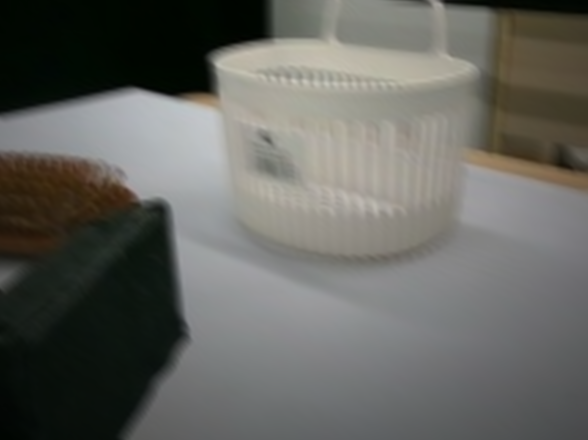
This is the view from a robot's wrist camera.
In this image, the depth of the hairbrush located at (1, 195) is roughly 362 mm.
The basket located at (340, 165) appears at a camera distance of 305 mm.
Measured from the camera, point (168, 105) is 673 mm away.
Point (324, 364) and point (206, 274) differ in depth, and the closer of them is point (324, 364).
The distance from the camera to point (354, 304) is 293 mm.
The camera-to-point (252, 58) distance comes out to 397 mm.
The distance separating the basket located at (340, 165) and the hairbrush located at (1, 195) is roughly 196 mm.
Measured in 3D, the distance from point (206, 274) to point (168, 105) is 389 mm.
